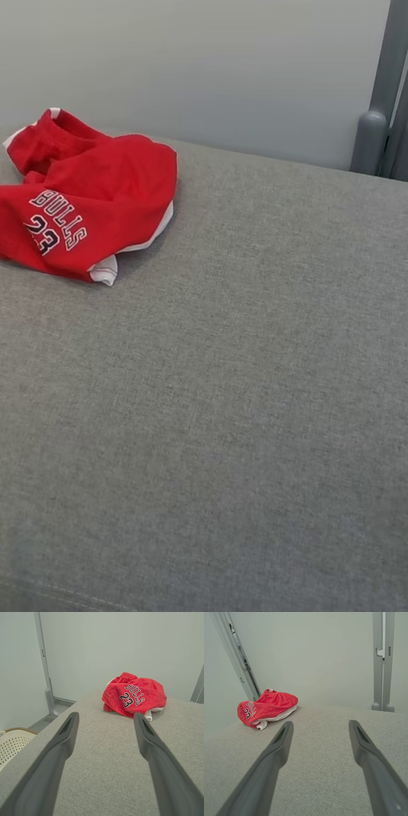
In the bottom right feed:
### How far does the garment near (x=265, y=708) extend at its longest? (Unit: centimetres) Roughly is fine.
21 centimetres

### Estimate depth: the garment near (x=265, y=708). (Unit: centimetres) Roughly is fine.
44 centimetres

